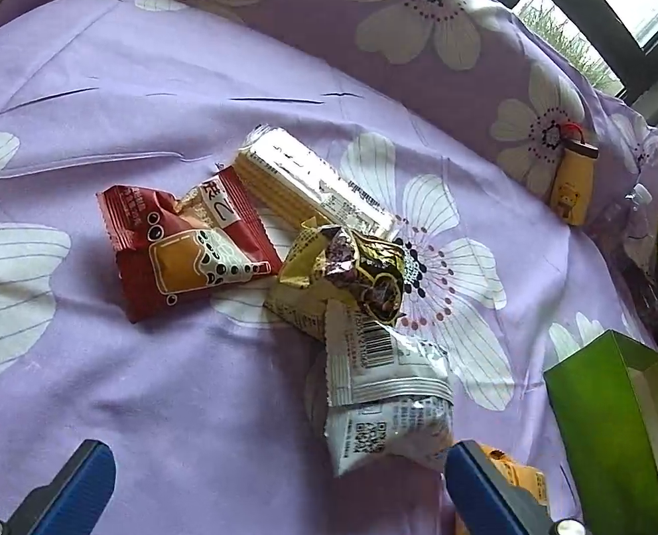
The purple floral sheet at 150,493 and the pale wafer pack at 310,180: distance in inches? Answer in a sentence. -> I get 7.4 inches.
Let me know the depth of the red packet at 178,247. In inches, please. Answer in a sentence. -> I'd say 6.3 inches.
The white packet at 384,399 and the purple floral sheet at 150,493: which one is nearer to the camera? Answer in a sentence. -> The purple floral sheet is in front.
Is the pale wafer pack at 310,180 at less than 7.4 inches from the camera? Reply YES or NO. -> NO
